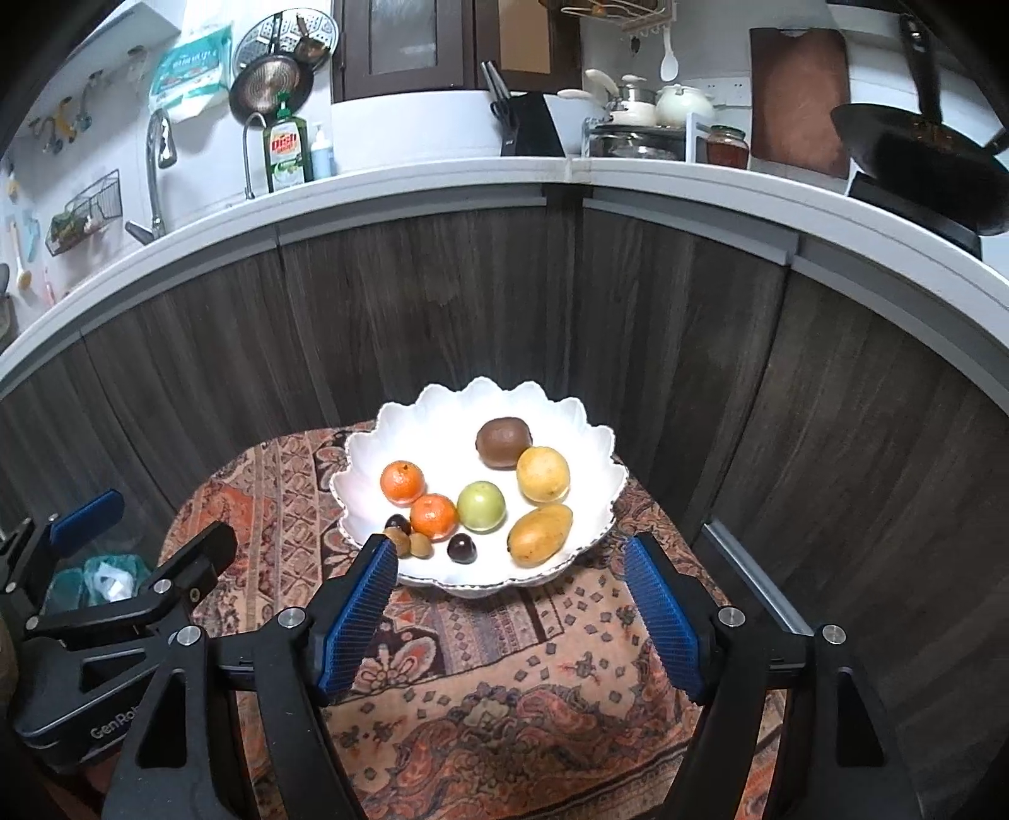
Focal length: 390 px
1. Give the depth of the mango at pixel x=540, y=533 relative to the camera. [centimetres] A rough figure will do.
Roughly 32 cm.
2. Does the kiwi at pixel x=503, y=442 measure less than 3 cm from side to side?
nope
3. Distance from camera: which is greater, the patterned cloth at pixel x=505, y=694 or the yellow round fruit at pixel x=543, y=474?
The yellow round fruit, I'd say.
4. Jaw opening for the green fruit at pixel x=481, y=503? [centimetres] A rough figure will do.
I'd say 5 cm.
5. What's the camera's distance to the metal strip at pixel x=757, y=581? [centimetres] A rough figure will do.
It's roughly 37 cm from the lens.
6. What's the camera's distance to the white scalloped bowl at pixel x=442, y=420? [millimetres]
Approximately 465 mm.
